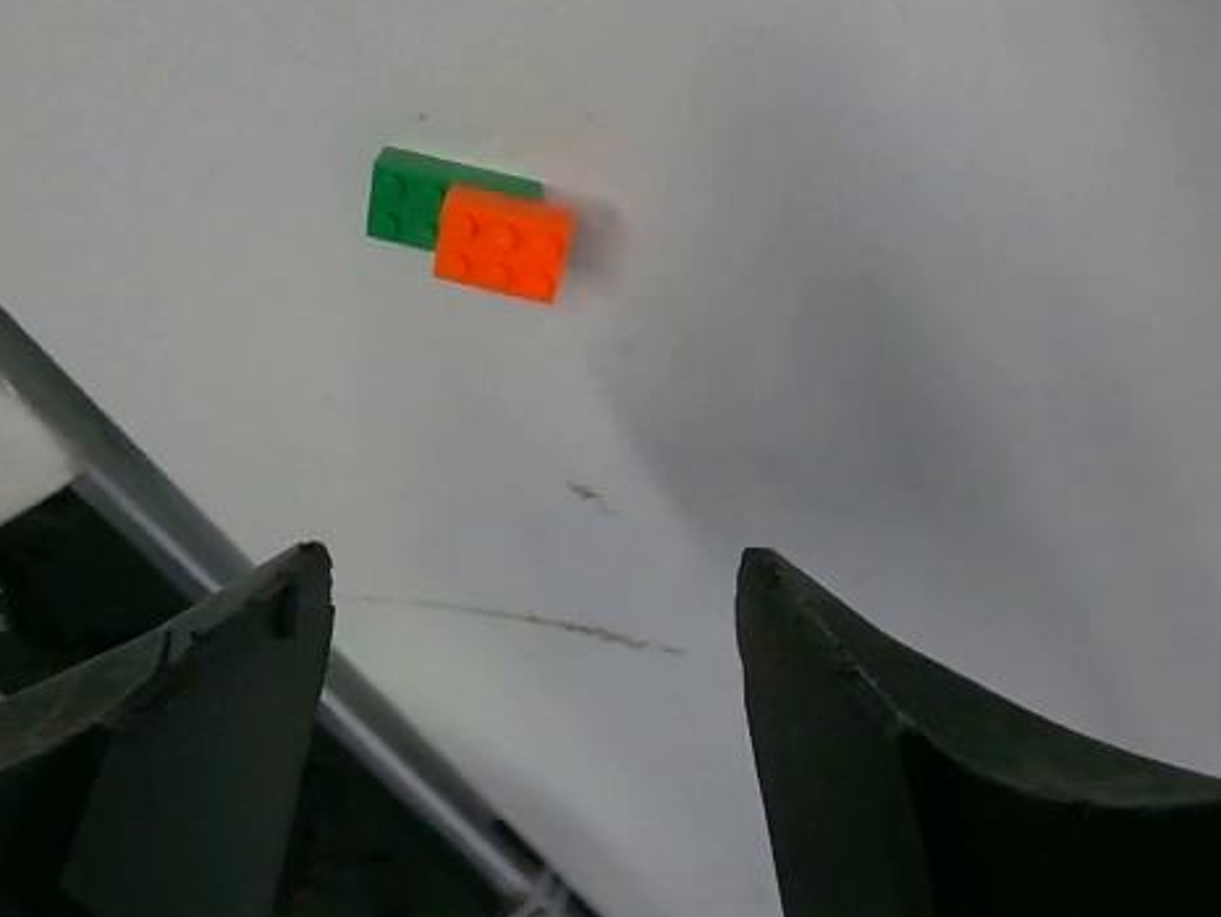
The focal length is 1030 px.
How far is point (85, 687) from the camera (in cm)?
9.2
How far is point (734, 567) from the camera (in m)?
0.25
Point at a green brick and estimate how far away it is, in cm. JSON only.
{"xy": [407, 182], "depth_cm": 19.5}
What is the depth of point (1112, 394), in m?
0.21
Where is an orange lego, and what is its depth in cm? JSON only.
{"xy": [501, 244], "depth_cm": 18.9}
